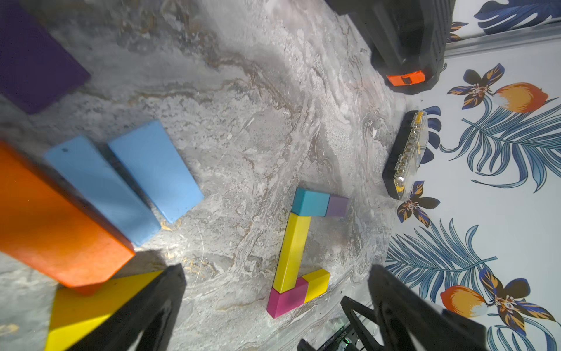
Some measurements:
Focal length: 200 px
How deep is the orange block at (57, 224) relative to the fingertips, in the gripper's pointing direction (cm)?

1.6 cm

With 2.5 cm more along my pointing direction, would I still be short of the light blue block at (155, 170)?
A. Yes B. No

A

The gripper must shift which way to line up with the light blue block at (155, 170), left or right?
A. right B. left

B

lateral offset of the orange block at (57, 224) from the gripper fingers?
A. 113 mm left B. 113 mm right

A

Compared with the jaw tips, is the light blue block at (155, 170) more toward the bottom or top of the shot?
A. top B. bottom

A

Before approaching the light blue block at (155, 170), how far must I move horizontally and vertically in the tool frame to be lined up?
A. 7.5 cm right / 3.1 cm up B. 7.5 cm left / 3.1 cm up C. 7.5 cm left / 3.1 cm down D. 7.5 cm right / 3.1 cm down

B

